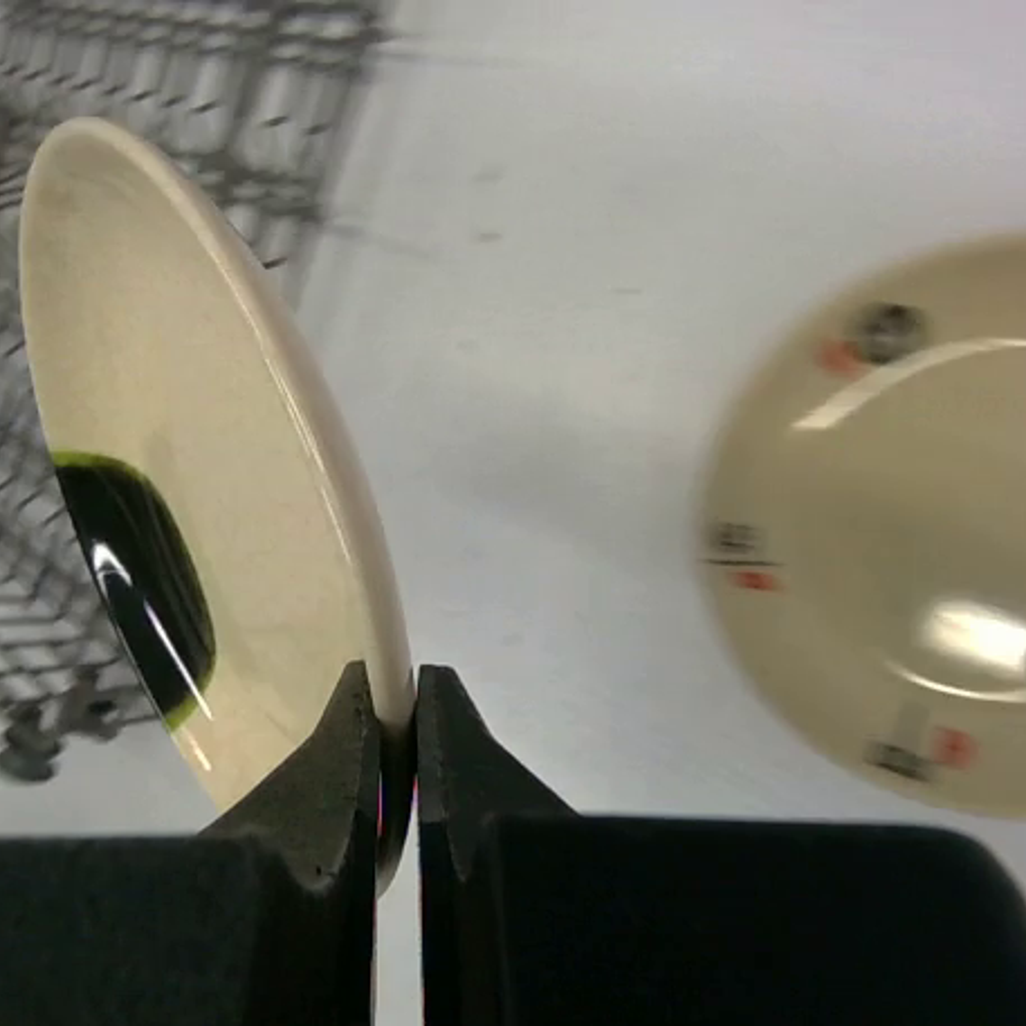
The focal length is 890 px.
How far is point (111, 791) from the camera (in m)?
0.509
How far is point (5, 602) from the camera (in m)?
0.567
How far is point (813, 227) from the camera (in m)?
0.305
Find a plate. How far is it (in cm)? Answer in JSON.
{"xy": [905, 528], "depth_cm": 25.7}
